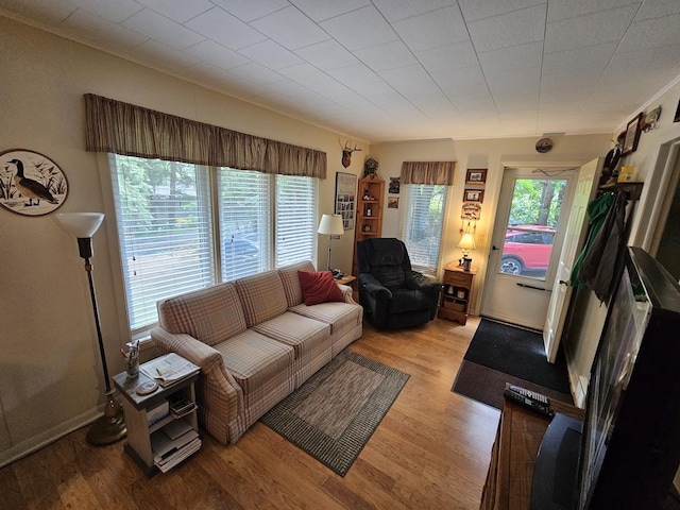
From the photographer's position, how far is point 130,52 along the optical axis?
179 centimetres

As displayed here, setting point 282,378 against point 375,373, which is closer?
point 282,378

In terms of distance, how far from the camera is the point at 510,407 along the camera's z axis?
1.36 m

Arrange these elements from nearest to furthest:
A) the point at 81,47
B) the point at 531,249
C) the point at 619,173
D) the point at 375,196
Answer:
the point at 81,47
the point at 619,173
the point at 531,249
the point at 375,196

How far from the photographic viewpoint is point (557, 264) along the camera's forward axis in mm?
3508

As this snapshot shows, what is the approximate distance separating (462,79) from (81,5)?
215 centimetres

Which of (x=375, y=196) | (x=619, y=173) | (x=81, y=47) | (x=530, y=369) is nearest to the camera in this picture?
(x=81, y=47)

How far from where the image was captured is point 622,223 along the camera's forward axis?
2045 mm

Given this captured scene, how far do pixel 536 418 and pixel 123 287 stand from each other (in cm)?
261

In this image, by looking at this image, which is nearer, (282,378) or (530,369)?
(282,378)

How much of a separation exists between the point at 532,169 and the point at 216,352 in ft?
13.1

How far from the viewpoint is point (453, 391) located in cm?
243

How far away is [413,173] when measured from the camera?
4.11 m

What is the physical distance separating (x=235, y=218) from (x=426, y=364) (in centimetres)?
238

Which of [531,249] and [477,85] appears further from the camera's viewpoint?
[531,249]

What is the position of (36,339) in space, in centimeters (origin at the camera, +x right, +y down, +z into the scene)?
(-181, 51, 168)

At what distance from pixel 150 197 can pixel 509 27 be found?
2443mm

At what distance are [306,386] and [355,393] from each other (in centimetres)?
42

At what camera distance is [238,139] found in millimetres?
2559

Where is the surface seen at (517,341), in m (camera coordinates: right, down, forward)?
(2.14, 1.04, 3.38)

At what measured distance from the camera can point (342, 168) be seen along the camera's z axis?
159 inches

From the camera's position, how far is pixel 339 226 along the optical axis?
11.4ft

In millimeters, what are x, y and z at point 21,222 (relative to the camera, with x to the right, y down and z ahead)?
(-1785, -182, 1577)
